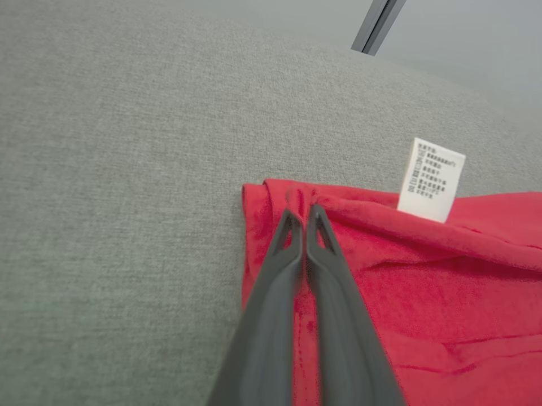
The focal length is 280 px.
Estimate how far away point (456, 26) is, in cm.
59.0
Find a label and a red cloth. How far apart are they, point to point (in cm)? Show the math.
Label: at (431, 180), depth ≈ 12.0 cm
Red cloth: at (486, 292), depth ≈ 15.9 cm
Gap in the image plane ≈ 8.0 cm
Depth gap = 15.9 - 12.0 = 3.9 cm
Total distance = sqrt(gap in the image plane^2 + depth gap^2) = sqrt(8.0^2 + 3.9^2) = 8.9 cm
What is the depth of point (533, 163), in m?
0.283
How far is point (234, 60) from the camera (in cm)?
21.8
